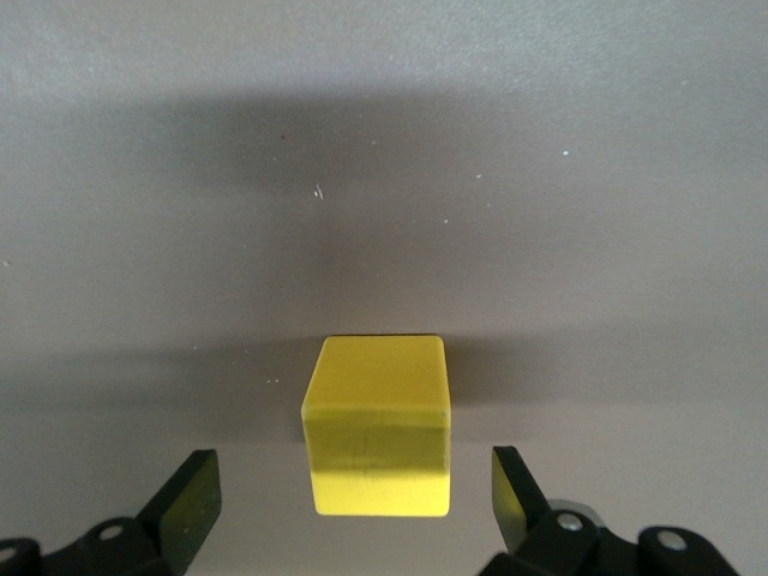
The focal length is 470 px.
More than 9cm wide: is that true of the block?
no

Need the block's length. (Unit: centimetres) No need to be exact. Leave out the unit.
7

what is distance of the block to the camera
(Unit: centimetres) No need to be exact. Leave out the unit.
15

